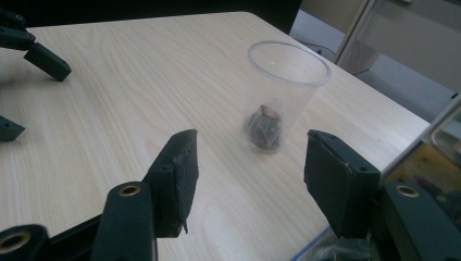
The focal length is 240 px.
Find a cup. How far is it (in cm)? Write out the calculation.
Location: (294, 71)
Edges: (284, 140), (290, 44)
Apparent size = √((290 − 284)² + (140 − 44)²) = 96 px
Real size ≈ 9.2 cm
Depth = focal length × real size ÷ apparent size = 240 × 9.2 ÷ 96 = 23.0 cm
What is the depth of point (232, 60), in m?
0.370
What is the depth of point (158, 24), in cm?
41.9
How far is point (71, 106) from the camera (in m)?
0.252
